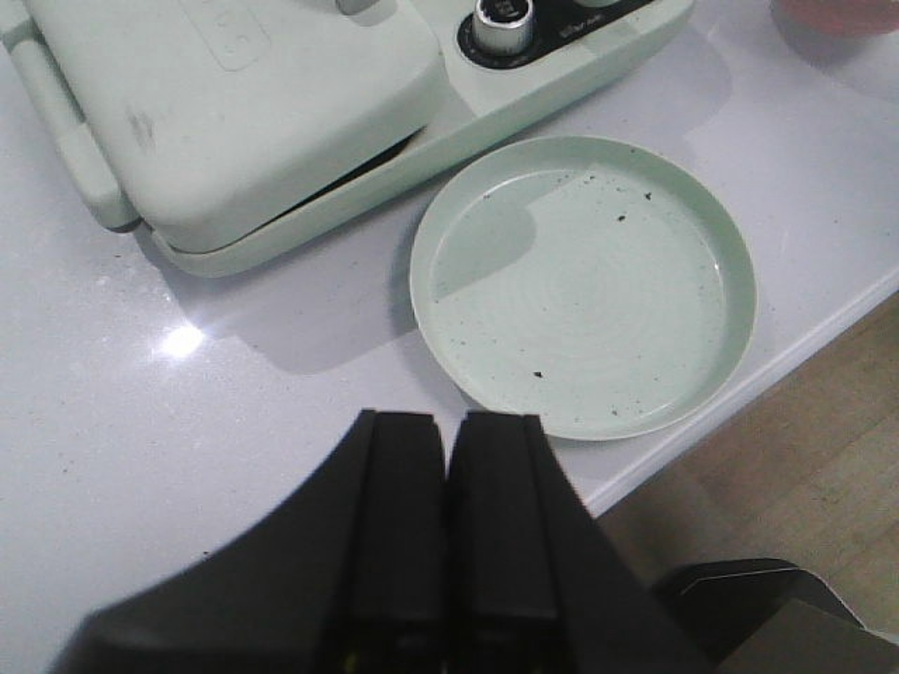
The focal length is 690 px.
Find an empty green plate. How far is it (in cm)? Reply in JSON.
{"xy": [583, 288], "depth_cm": 38.4}
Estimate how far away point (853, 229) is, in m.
0.404
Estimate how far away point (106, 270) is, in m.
0.399
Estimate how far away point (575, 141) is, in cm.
40.8
